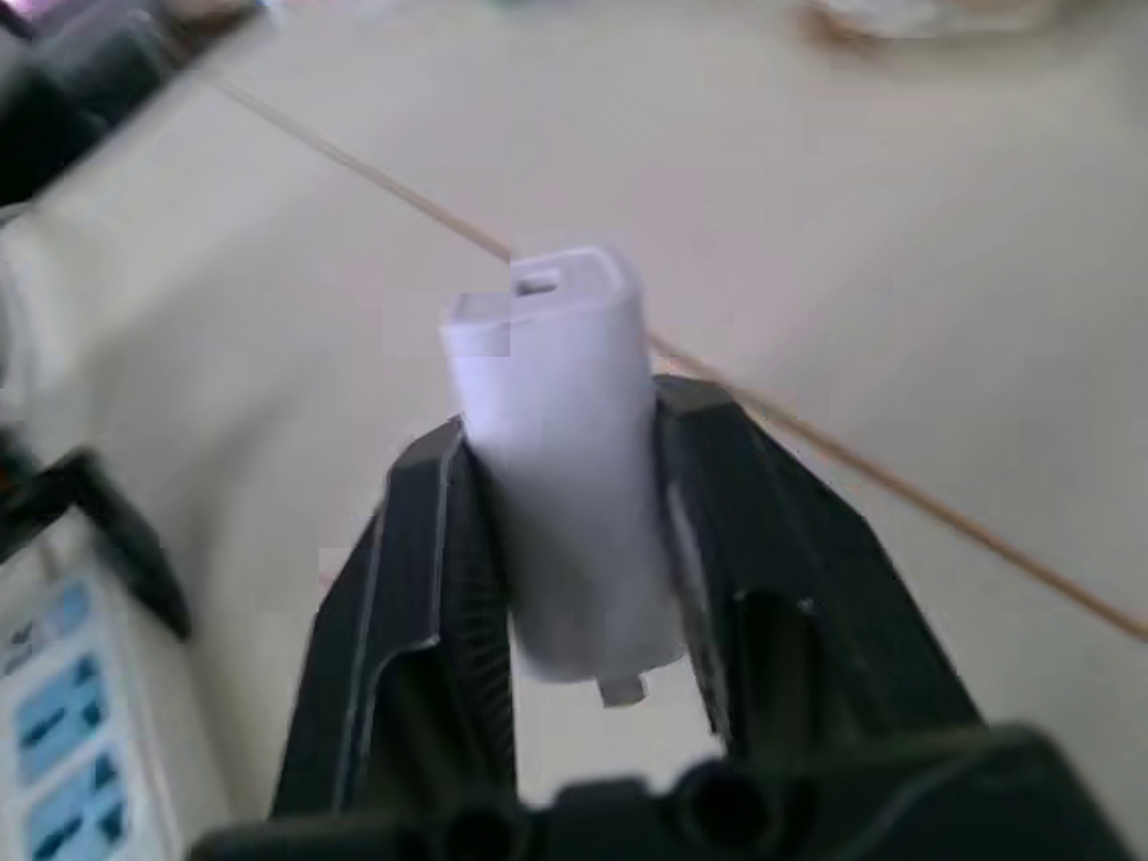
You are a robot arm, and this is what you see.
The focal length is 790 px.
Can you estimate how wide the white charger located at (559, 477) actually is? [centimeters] Somewhere near 2 centimeters.
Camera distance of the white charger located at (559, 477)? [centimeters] Roughly 8 centimeters.
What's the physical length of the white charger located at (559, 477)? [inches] I make the white charger located at (559, 477) about 2 inches.
